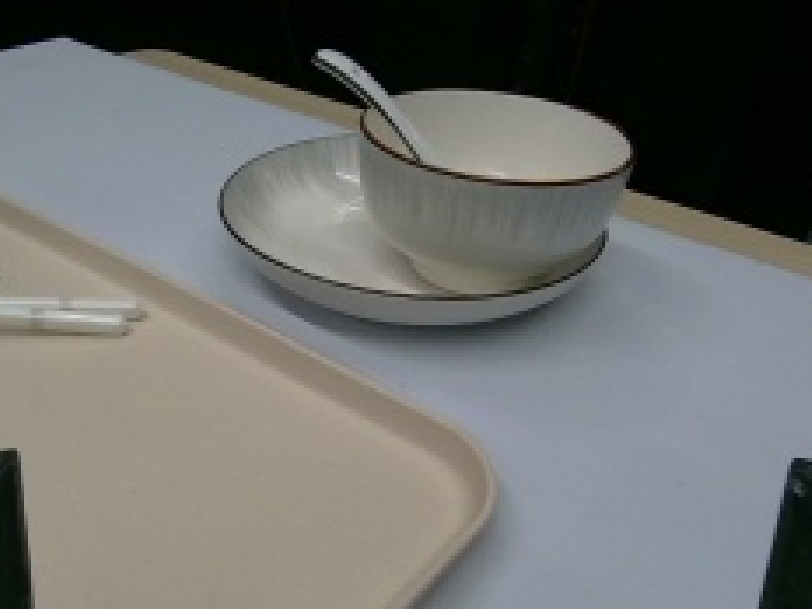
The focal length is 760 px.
**Question:** Which has the larger distance to the camera, the bowl at pixel (495, 211) or the saucer at pixel (295, 218)?
**Answer:** saucer

**Question:** Tell me how wide the bowl at pixel (495, 211) is. I need it in cm. Digits only.
**Answer:** 10.1

**Question:** What's the distance to the chopstick at pixel (75, 316) from the camera position, in cm? Digits only.
**Answer:** 31.4

